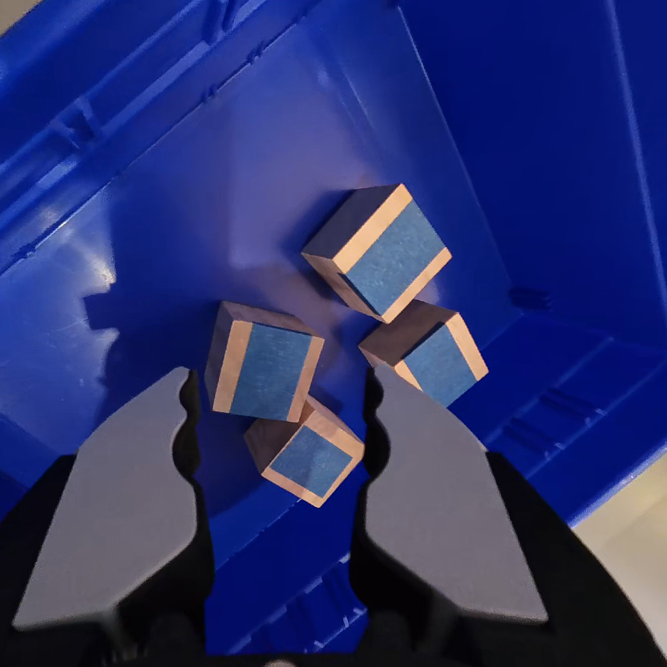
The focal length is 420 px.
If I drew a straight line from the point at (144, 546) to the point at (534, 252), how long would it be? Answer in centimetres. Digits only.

22.2

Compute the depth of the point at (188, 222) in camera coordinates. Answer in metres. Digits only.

0.180

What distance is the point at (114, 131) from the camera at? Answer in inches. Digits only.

4.9

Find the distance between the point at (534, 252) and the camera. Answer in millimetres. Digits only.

230

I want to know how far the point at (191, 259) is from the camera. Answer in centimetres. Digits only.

18.4

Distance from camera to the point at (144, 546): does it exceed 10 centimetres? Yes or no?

no

